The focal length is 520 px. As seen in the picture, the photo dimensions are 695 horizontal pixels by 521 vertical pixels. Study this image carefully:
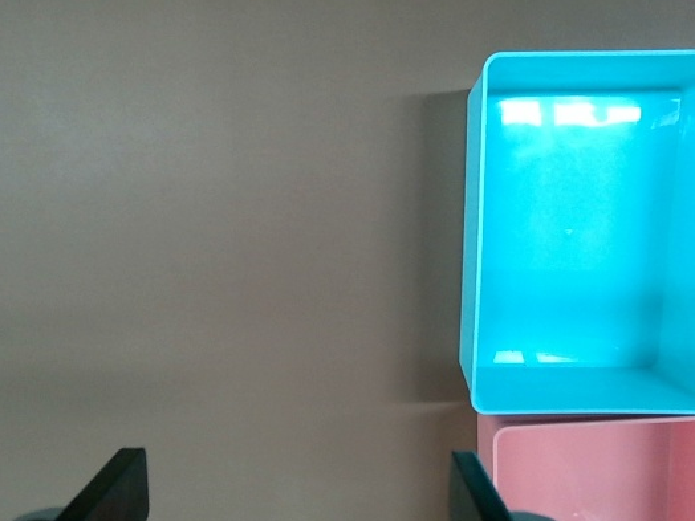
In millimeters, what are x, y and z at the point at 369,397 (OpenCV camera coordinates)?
(24, 153, 570)

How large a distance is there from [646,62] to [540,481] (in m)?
0.449

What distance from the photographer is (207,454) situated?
0.578 m

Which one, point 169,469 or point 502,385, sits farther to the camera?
point 169,469

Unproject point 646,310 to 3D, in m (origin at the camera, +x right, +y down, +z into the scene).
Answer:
(0.327, 0.055, 0.563)

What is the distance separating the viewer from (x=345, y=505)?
587 mm

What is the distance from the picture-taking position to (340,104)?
525 millimetres

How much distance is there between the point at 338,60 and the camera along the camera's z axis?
1.706 feet

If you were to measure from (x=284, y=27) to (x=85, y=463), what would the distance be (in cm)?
53.0

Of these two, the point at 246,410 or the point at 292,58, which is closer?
the point at 292,58

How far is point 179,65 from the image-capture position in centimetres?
52.0

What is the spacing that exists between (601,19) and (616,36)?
0.023 meters

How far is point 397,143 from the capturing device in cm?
53.1

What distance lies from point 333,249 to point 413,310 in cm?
10.9

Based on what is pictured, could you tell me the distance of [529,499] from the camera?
0.588 m

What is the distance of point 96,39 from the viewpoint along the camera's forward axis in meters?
0.516

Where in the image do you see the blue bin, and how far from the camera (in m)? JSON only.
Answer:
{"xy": [475, 223], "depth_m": 0.474}
